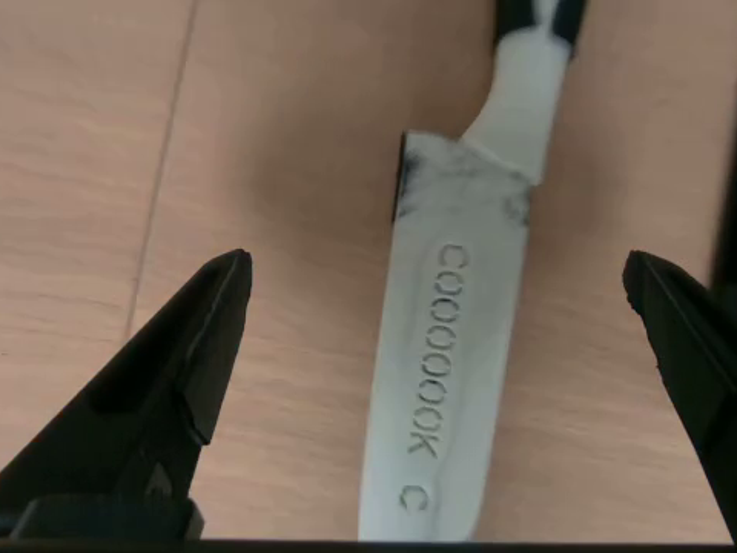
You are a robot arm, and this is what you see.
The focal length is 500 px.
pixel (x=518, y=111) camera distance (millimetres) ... 166
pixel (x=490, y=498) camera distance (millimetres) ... 192
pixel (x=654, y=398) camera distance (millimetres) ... 186
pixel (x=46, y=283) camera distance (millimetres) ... 190
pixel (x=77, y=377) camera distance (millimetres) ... 193
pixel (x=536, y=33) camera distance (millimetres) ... 164
